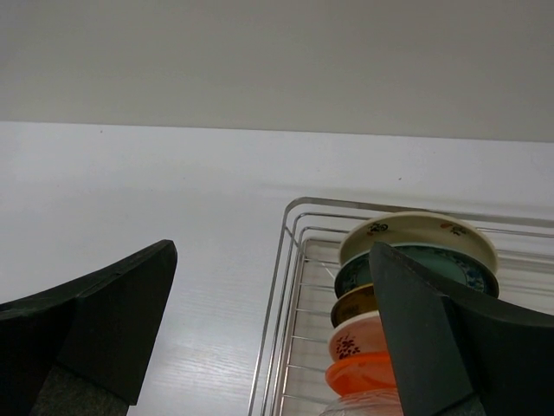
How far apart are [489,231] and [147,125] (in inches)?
22.79

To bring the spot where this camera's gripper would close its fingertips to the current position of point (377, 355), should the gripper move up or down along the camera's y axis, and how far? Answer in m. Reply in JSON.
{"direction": "down", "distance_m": 0.098}

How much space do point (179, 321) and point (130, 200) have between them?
0.715 ft

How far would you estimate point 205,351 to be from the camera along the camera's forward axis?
431 millimetres

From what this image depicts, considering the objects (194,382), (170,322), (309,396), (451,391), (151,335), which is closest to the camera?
(451,391)

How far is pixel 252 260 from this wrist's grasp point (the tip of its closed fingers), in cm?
33.8

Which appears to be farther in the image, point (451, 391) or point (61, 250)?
point (61, 250)

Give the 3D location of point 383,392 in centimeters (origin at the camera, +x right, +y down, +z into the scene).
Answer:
(7.8, 14.8, 26.8)

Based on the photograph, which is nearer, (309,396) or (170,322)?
(309,396)

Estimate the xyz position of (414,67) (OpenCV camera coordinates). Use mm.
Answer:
(164, -175, 428)

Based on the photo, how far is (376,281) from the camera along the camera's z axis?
0.461ft

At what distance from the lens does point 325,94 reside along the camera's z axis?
48.9 cm

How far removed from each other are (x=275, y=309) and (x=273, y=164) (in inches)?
9.01

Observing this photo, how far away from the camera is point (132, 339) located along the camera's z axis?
109mm

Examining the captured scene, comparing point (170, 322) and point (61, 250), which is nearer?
point (170, 322)

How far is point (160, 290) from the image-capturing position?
5.22 inches

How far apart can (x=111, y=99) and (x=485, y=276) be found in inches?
23.09

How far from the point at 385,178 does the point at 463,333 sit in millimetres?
465

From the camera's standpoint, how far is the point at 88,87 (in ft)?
1.786

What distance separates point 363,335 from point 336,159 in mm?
313

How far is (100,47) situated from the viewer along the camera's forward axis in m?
0.467

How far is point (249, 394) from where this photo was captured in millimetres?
403

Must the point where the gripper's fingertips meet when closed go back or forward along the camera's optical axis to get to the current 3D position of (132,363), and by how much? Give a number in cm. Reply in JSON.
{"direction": "back", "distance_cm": 4.0}

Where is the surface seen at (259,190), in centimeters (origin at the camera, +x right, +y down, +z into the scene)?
(-3.9, -2.4, 53.0)

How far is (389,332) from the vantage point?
12.2 centimetres

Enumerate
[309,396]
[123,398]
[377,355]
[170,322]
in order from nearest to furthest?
[123,398] < [377,355] < [309,396] < [170,322]

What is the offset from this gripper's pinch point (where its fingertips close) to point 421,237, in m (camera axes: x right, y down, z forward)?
(0.122, 0.009, 0.140)
